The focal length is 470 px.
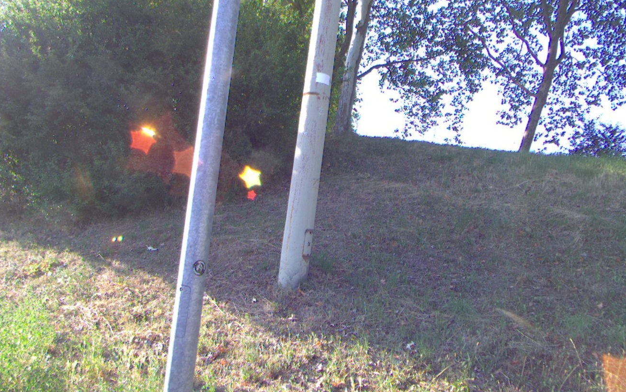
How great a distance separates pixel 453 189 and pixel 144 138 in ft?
20.7

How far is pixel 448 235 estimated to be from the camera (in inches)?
286

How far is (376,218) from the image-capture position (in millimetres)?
8229

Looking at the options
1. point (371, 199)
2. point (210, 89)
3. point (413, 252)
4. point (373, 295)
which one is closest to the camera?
point (210, 89)

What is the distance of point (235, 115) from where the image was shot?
9.98m

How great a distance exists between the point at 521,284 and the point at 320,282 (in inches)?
97.0

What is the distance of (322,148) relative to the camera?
576cm

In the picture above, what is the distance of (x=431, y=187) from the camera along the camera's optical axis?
32.3 feet

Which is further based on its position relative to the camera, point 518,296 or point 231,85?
point 518,296

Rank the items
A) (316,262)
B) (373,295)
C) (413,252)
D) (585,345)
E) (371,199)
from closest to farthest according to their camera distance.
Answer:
1. (585,345)
2. (373,295)
3. (316,262)
4. (413,252)
5. (371,199)

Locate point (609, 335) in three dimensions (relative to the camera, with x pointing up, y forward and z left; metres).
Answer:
(-1.27, 4.35, -2.81)

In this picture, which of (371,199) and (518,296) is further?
(371,199)

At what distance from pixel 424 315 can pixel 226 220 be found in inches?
178

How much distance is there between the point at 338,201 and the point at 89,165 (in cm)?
488

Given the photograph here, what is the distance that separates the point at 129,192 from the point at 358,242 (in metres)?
4.22

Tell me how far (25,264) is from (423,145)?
9.86 m

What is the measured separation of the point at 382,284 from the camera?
5.67 m

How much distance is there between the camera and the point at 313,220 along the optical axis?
18.7 feet

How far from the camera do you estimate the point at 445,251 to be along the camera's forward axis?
676cm

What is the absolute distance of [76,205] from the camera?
8617 millimetres

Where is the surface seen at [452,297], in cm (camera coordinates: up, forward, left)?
(-113, 540, -162)

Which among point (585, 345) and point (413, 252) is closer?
point (585, 345)

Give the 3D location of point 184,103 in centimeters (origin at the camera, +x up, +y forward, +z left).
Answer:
(178, 971, 257)
